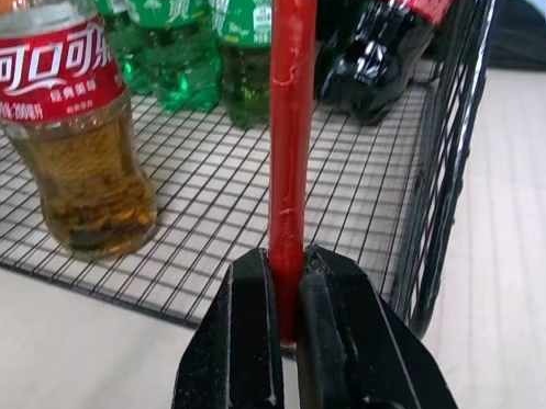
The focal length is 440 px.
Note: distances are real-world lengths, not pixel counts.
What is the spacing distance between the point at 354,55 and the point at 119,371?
0.716 ft

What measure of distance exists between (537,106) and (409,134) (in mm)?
103

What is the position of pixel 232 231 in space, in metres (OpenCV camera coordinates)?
(-0.022, 0.014, 0.225)

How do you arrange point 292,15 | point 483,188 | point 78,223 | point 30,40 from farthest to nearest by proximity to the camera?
1. point 483,188
2. point 78,223
3. point 30,40
4. point 292,15

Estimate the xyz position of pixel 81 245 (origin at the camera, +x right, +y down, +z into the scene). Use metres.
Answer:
(-0.093, 0.020, 0.202)

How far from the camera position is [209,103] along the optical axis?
31.7 cm

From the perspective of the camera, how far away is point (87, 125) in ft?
0.583

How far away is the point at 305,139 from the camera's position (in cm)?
7.6

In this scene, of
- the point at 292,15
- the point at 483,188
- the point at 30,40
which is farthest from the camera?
the point at 483,188

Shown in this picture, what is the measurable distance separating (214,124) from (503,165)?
0.188 meters

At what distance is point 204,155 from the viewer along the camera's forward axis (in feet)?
0.920

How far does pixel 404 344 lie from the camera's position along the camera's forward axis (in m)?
0.065

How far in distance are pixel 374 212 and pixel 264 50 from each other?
0.374 feet

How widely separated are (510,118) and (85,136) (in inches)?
10.87

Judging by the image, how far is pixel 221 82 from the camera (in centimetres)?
31.4

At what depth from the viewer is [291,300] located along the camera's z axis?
0.086 meters

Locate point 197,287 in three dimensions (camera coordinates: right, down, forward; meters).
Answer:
(-0.035, 0.039, 0.197)

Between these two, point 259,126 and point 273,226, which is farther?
point 259,126

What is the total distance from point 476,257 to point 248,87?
16.3 cm

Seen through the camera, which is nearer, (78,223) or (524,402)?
(524,402)

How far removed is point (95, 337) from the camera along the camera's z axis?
0.178 m

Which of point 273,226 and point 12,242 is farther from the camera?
point 12,242

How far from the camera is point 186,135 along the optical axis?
0.980ft
